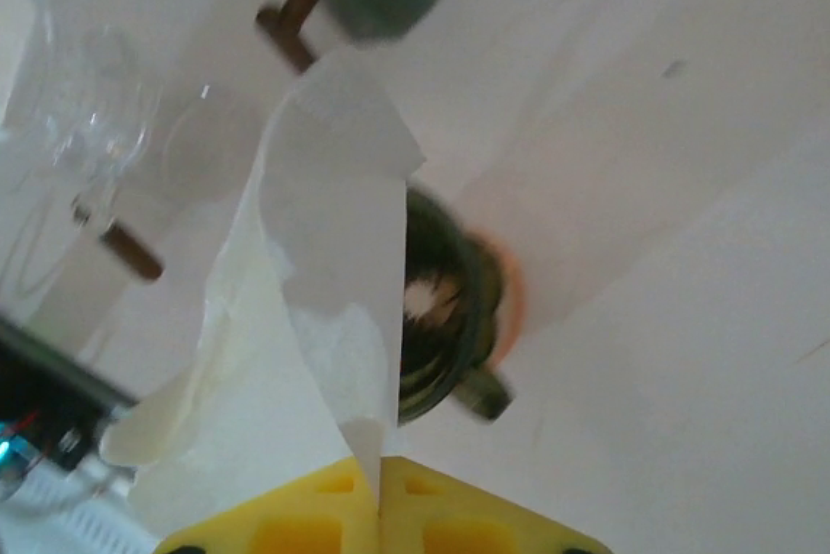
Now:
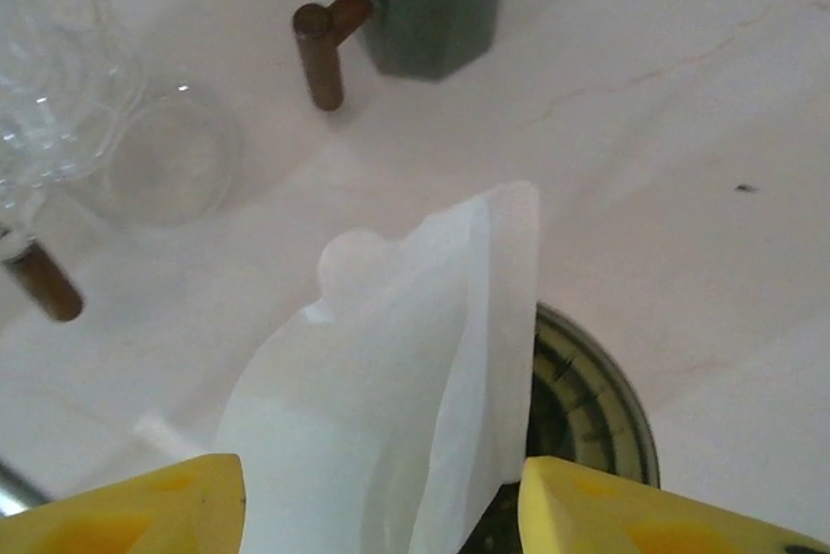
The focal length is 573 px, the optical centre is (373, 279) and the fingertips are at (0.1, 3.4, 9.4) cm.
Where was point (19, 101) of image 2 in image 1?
[77, 117]
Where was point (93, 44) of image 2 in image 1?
[125, 71]
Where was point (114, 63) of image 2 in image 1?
[138, 81]
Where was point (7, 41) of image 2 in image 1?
[62, 81]
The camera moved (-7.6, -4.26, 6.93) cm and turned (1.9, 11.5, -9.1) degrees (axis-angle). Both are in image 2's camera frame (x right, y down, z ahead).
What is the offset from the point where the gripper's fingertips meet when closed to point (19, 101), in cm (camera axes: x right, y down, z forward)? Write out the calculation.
Same point in image 1: (77, 117)
Lens distortion: small
Without the rotation = (77, 117) rotated by (-1.9, -11.5, 9.1) degrees = (-49, 57)
Parallax in x = -49 - 19 = -68 px
Pixels from centre = -49 - 373 = -422 px
Depth = (focal length * move right - pixels from centre * move ahead) / parallax = (573 * (-7.6) - (-422) * 6.93) / (-68) = (-4354.8 - (-2924.46)) / (-68) = -1430.34 / (-68) = 21.0 cm
Right of the camera = (x - centre x) * depth / focal length = (19 - 373) * 21.0 / 573 = -13.0 cm
Down from the camera = (y - centre y) * depth / focal length = (101 - 279) * 21.0 / 573 = -6.5 cm
From the fingertips = (right, down, depth) - fingertips = (-13.0, -6.5, 21.0) - (0.1, 3.4, 9.4) = (-13.1, -9.9, 11.6) cm
Is that point where the fingertips would close? no
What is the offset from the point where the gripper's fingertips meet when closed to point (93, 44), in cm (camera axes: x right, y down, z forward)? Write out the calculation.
Same point in image 1: (125, 71)
Lens distortion: small
Without the rotation = (125, 71) rotated by (-1.9, -11.5, 9.1) degrees = (19, 21)
Parallax in x = 19 - 93 = -74 px
Pixels from centre = 19 - 373 = -354 px
Depth = (focal length * move right - pixels from centre * move ahead) / parallax = (573 * (-7.6) - (-354) * 6.93) / (-74) = (-4354.8 - (-2453.22)) / (-74) = -1901.58 / (-74) = 25.7 cm
Right of the camera ~ -12.7 cm
Down from the camera ~ -10.7 cm
From the fingertips = (right, down, depth) - fingertips = (-12.7, -10.7, 25.7) - (0.1, 3.4, 9.4) = (-12.8, -14.1, 16.3) cm
Is that point where the fingertips would close? no
